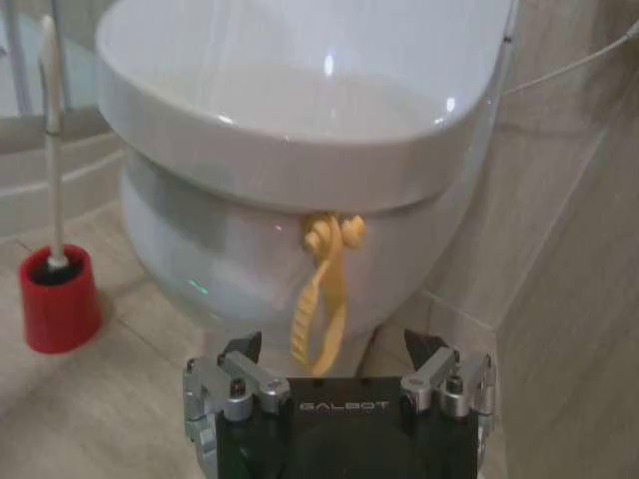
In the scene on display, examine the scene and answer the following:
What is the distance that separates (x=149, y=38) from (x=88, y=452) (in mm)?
365

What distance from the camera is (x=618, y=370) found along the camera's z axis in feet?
1.415

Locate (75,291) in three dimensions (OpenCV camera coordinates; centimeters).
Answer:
(-36.8, 5.4, 47.6)

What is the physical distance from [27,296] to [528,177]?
914 millimetres

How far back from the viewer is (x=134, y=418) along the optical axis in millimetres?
428

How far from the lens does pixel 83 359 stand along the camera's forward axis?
1.502 feet

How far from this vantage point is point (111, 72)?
19.6 centimetres

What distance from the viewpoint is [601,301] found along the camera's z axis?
1.671 feet

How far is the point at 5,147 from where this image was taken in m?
0.621

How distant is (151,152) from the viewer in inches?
7.67

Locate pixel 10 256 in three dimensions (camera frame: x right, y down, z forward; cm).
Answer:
(-52.9, 1.6, 54.2)

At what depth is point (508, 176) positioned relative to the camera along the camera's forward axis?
70.2 centimetres

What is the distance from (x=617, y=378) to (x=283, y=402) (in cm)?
52.3

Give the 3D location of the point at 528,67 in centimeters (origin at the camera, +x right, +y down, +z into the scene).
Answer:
(42.6, -27.3, 65.4)

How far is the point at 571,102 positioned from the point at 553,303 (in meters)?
0.304

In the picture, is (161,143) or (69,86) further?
(69,86)

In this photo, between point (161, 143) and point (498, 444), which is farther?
point (498, 444)

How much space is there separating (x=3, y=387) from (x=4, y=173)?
0.394 meters

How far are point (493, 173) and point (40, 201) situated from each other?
961 millimetres

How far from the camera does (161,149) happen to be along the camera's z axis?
189 mm
